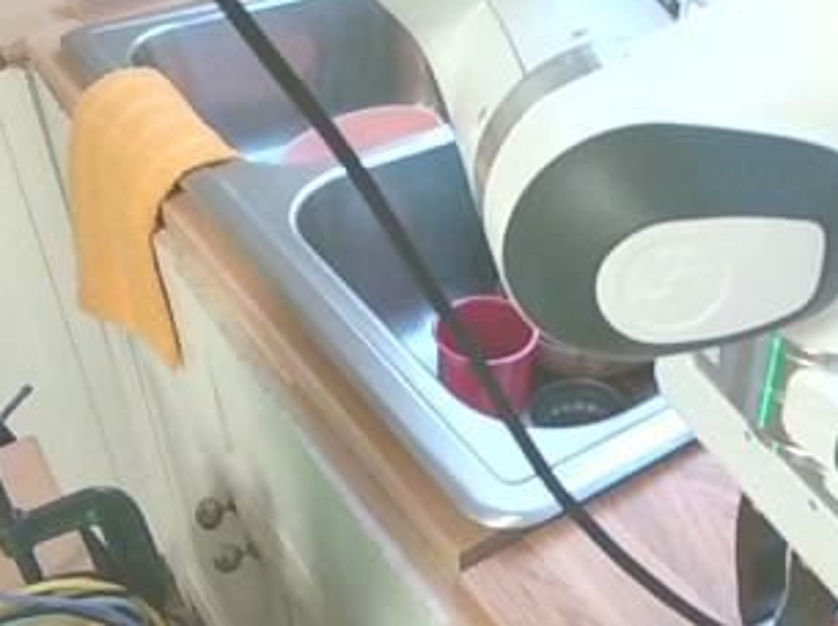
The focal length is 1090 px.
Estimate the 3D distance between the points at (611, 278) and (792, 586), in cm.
23.1
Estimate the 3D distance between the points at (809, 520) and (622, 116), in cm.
21.2
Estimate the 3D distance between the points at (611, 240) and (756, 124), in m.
0.054
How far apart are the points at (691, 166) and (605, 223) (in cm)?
2.9
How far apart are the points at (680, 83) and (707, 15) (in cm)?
3.0
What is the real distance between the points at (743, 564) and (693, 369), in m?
0.099
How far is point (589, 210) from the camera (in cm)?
30.9
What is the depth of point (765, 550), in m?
0.495
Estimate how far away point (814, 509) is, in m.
0.434
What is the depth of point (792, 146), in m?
0.315
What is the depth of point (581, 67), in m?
0.337
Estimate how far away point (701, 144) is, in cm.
30.8
